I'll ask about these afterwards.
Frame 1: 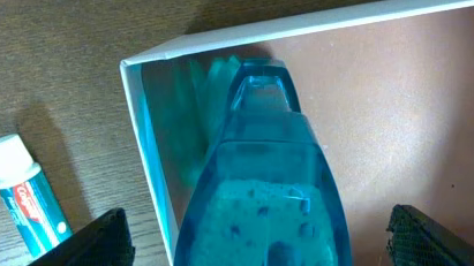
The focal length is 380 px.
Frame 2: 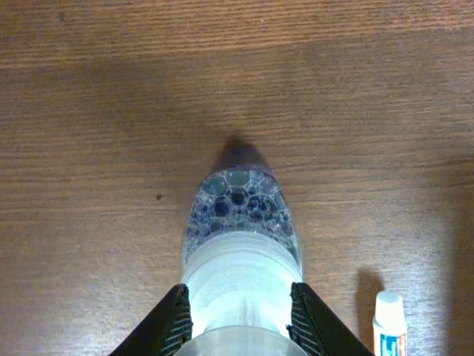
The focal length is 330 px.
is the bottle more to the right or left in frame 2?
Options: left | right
right
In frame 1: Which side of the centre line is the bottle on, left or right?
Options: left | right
left
